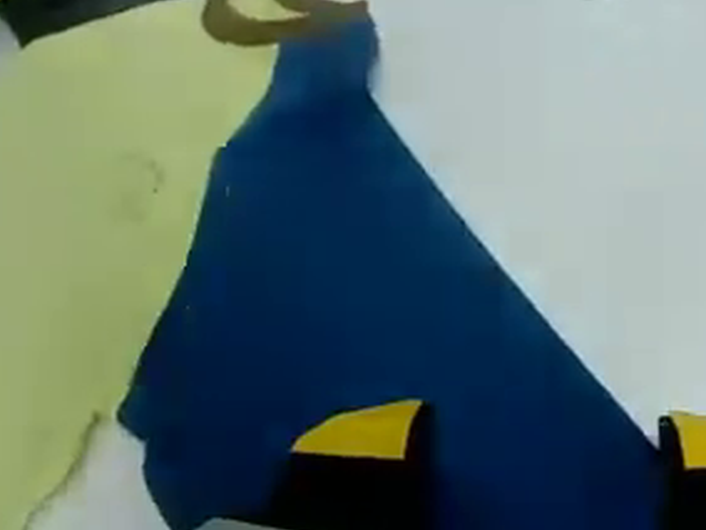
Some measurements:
Input: Judge whether the blue sleeve at pixel column 371, row 297 lies more than 400 millimetres away from the camera. Yes or no?
Output: no
Input: Judge whether the surface at column 227, row 93 lies more than 200 millimetres away from the camera. Yes or no?
Output: yes
Input: Judge whether the surface at column 533, row 265 lies more than 90 millimetres away from the camera. Yes or no?
Output: yes
Input: Judge whether the surface at column 371, row 95 lies more than 150 millimetres away from the camera. Yes or no?
Output: yes
Input: Judge whether the surface at column 113, row 165 lies more than 110 millimetres away from the camera. Yes or no?
Output: yes
Input: Judge whether the surface at column 299, row 406 lies more than 70 millimetres away from the camera. Yes or no?
Output: yes
Input: Find the depth of the surface at column 115, row 396. Reply in plain English.
Output: The z-distance from the camera to the surface at column 115, row 396 is 175 millimetres.
